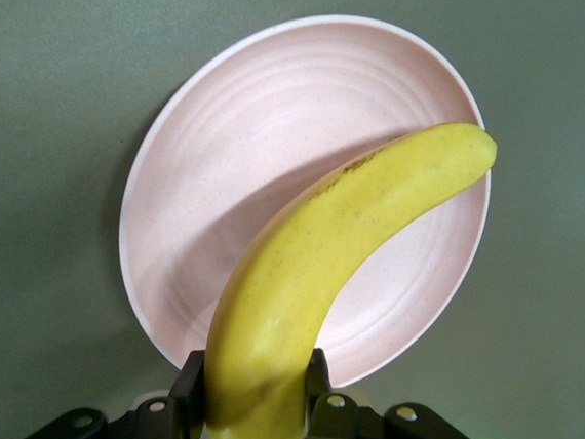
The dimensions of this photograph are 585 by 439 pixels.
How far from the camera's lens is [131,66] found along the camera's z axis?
158 millimetres

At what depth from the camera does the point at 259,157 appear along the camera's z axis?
18.4 centimetres

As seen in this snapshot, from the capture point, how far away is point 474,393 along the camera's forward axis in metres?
0.33

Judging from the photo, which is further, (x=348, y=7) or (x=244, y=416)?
(x=348, y=7)

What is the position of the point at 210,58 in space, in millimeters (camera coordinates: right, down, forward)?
(-35, -68, 169)

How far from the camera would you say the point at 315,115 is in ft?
0.61

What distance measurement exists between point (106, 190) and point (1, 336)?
0.272 feet

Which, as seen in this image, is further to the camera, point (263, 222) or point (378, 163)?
point (263, 222)

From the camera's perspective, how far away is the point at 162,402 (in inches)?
4.54

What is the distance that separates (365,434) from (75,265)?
14.1 cm

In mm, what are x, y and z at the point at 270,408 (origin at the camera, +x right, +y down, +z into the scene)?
(-7, 61, 126)

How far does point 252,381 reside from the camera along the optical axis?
125mm

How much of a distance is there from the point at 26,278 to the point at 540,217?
0.31m

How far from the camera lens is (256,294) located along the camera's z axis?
0.13m

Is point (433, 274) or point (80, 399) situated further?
point (433, 274)

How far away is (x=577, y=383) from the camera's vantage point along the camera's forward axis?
38.6 centimetres

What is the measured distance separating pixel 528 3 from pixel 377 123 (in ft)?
0.37

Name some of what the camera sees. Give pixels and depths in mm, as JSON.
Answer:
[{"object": "yellow banana", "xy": [332, 255], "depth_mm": 136}, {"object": "light pink plate", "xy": [260, 132], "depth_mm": 180}]
